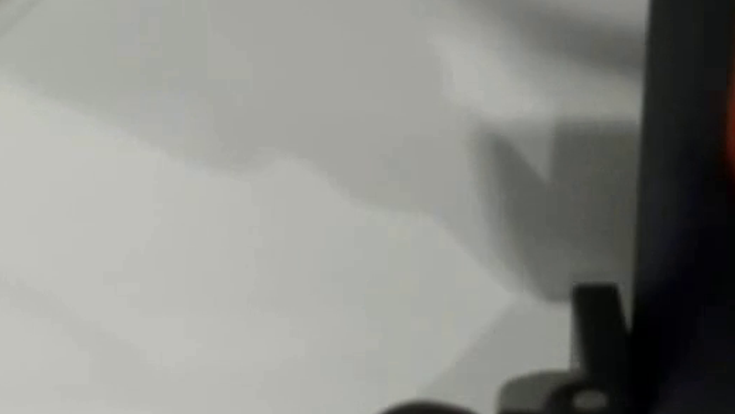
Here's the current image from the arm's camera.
the spot at (439, 85) vs the spot at (120, 291) nearer: The spot at (439, 85)
depth reading for the spot at (33, 312): 21.6 cm
more distant: the spot at (732, 106) or the spot at (383, 75): The spot at (383, 75)
